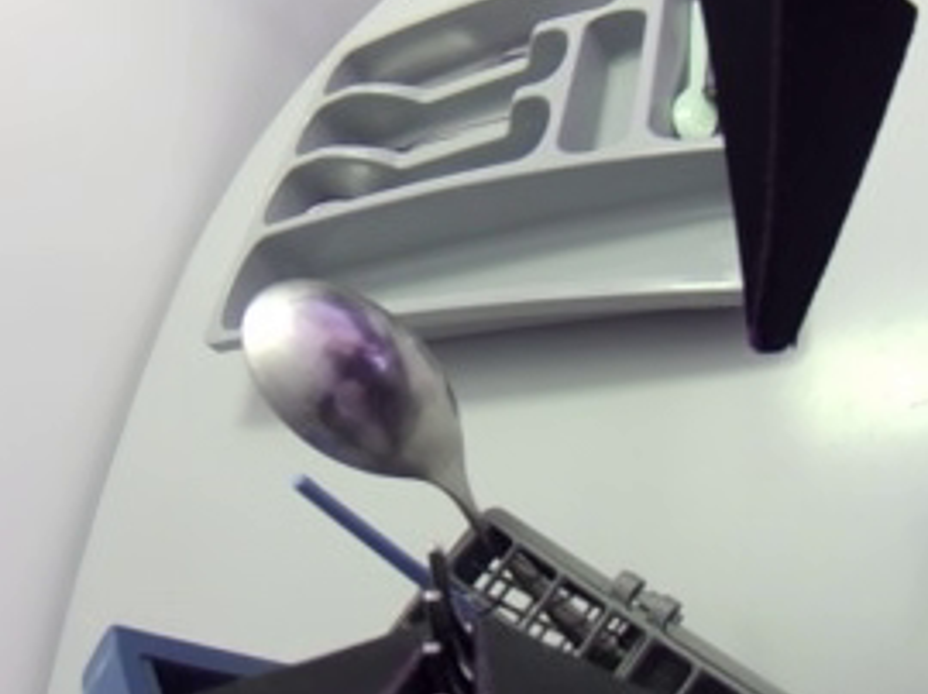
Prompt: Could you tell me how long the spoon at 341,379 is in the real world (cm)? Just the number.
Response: 6.9

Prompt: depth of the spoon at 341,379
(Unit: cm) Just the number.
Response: 17.9

